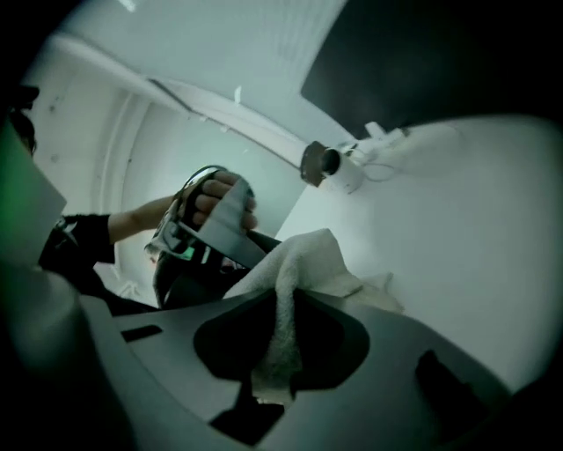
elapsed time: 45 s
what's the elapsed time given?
The elapsed time is 45 s.
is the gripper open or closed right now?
It looks closed, or nearly so, with fabric pinched in it.
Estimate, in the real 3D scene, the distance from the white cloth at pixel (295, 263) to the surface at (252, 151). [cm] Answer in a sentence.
That's roughly 164.5 cm.
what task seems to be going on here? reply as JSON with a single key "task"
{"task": "handling a cloth with a gripper"}
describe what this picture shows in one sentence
A dim, greenish fisheye view from a gripper-mounted camera shows a pale cloth at the gripper, a person's hand holding a device on the left, and a white surface with a small cylindrical object on it.
